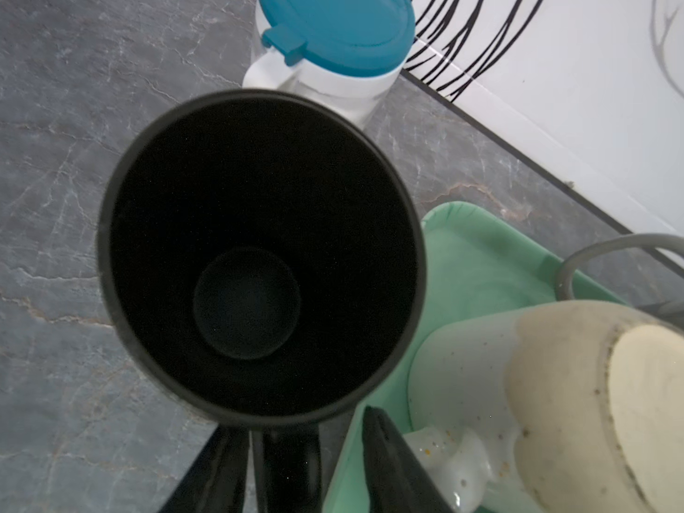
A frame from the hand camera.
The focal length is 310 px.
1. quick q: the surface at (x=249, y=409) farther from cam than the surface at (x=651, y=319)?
no
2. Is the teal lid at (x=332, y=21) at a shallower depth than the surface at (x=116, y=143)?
yes
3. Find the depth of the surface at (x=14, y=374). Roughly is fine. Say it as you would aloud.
twelve centimetres
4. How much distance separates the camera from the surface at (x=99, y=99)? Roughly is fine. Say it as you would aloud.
seventeen centimetres
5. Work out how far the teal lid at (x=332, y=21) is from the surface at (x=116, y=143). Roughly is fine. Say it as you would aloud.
fourteen centimetres
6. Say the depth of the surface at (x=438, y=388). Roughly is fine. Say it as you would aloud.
sixteen centimetres
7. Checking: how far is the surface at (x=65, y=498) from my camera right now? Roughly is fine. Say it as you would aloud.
twelve centimetres
